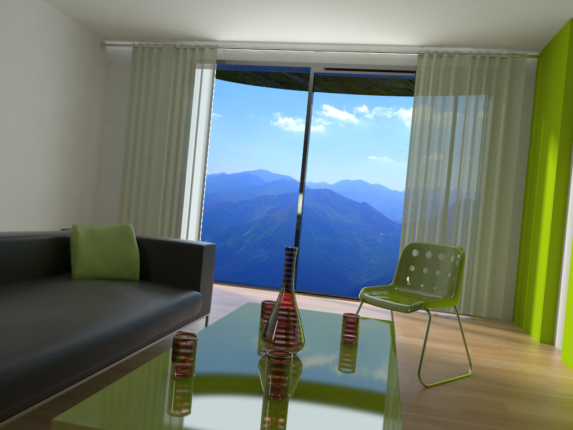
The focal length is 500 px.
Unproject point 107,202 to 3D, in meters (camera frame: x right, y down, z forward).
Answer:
(-2.09, -0.15, 5.78)

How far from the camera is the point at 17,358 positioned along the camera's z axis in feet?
5.08

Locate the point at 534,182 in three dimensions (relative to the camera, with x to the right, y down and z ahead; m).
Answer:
(2.29, -0.30, 4.60)

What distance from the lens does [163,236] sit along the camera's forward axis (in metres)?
5.48

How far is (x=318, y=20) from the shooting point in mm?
4544

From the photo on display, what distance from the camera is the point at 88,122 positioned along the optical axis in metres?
5.54

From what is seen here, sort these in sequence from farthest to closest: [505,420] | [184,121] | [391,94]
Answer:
[391,94] > [184,121] > [505,420]

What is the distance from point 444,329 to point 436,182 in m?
1.50

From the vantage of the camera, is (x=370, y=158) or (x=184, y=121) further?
(x=370, y=158)

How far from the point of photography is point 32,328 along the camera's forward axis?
1820mm

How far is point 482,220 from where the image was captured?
4.83 m

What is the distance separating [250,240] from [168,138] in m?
6.17

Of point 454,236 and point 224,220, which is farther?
point 224,220

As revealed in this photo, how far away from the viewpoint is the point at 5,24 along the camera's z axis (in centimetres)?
427

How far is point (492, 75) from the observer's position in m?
4.86

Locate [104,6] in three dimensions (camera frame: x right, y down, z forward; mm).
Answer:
(-1708, -1961, 4668)

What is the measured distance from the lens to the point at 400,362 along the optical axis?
310 centimetres

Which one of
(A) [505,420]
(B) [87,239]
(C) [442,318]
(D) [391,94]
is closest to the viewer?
(A) [505,420]

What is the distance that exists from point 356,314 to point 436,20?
10.5 ft

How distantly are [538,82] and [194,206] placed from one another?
12.1 feet

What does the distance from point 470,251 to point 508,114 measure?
1.37 m

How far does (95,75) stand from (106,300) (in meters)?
4.00

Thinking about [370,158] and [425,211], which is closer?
[425,211]
